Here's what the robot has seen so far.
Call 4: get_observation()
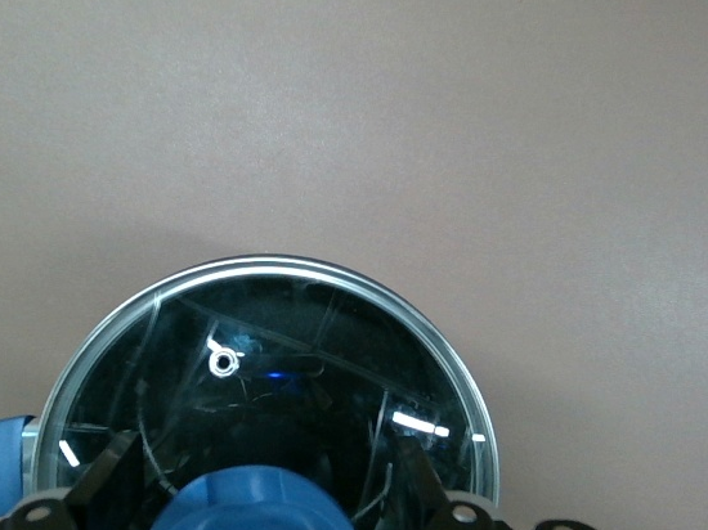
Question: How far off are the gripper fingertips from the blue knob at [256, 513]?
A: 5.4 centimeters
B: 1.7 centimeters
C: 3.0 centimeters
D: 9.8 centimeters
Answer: C

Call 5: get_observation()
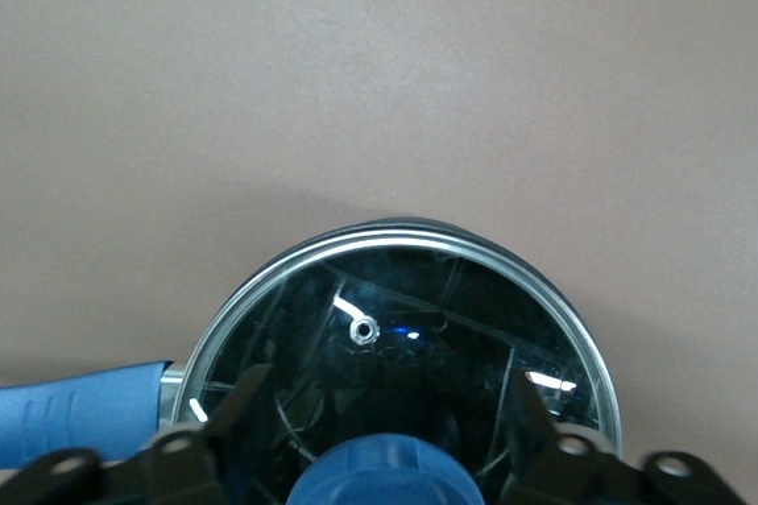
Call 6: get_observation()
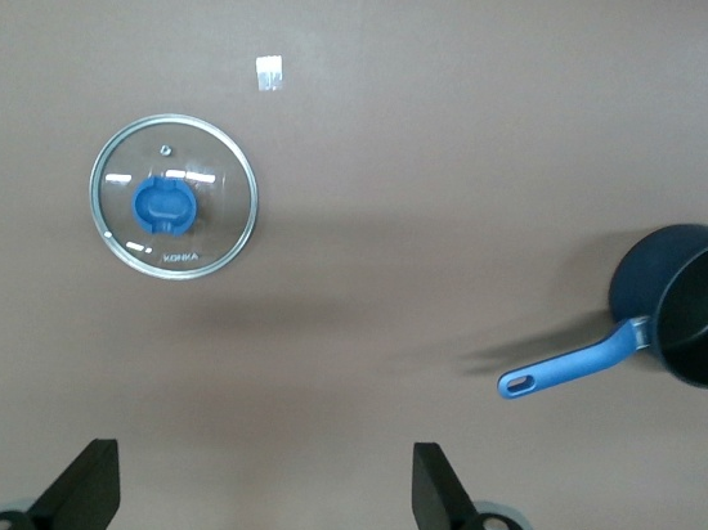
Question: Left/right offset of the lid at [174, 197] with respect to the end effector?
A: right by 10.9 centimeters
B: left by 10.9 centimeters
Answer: B

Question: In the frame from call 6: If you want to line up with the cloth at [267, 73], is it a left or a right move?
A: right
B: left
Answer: B

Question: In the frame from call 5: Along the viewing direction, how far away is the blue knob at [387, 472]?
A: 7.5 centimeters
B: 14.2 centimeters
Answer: B

